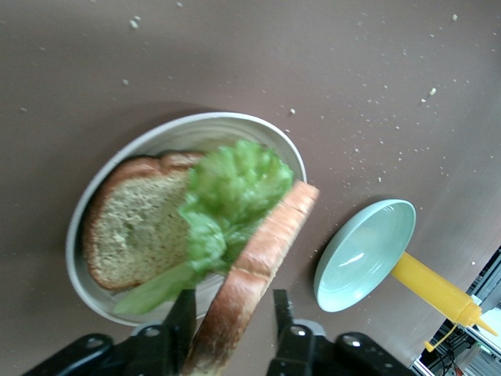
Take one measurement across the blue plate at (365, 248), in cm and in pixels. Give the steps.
Real span ≈ 19.1 cm
Opposite edges: (319, 305), (405, 201)
Span in the image = √((405 - 319)² + (305 - 201)²) = 135 px
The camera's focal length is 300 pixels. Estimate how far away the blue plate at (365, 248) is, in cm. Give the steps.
Distance = focal length × real span / span in the image = 300 × 19.1 / 135 = 42.4 cm
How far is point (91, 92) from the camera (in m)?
0.177
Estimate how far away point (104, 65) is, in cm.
17.4
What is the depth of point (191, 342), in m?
0.144
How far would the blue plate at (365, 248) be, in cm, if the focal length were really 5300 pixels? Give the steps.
Distance = focal length × real span / span in the image = 5300 × 19.1 / 135 = 749.9 cm
